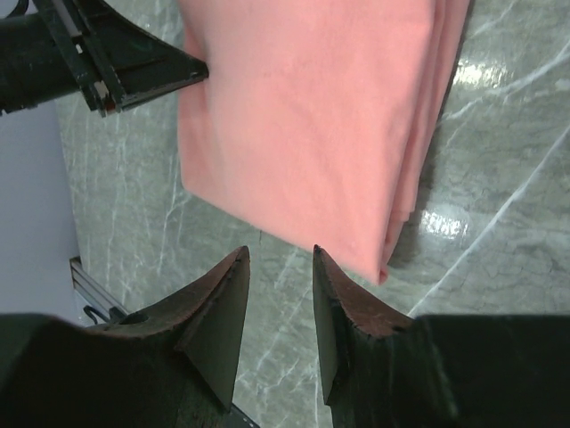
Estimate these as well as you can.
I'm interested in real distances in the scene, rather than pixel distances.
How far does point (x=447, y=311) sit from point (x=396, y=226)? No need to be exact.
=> 7 centimetres
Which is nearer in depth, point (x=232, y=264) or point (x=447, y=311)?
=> Point (x=232, y=264)
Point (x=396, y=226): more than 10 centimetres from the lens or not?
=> Yes
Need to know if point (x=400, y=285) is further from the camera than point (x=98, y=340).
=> Yes
